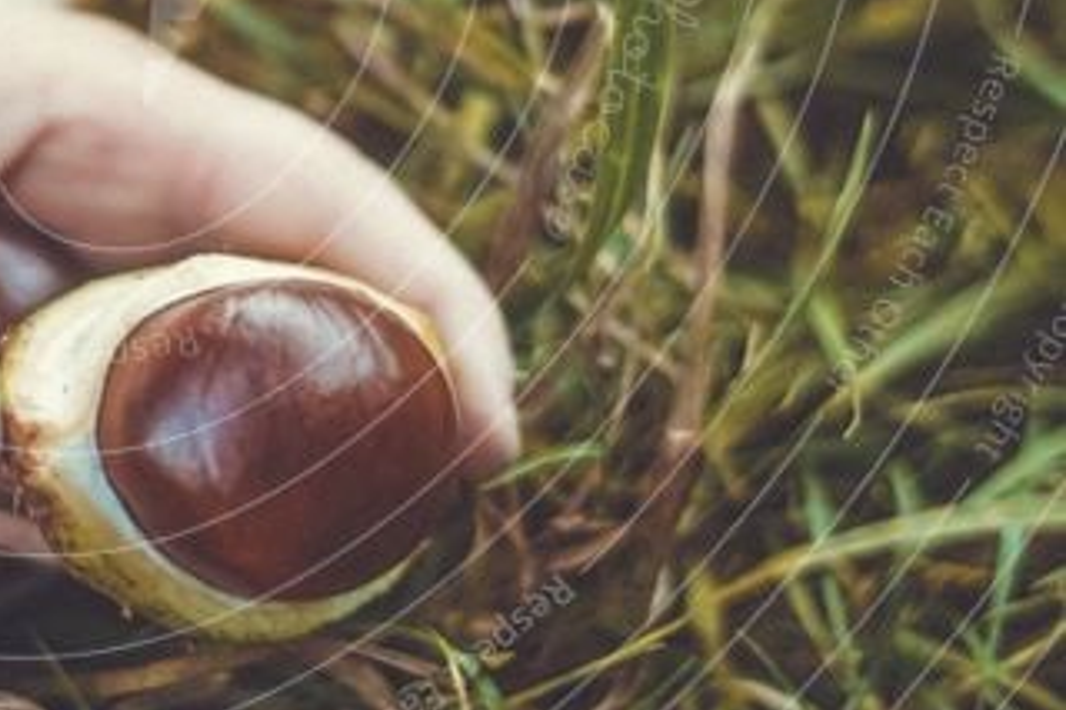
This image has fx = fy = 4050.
In reality, the pale chestnut shell at (78,465) is 4 cm wide.
Looking through the camera, the pale chestnut shell at (78,465) is about 36 cm away.
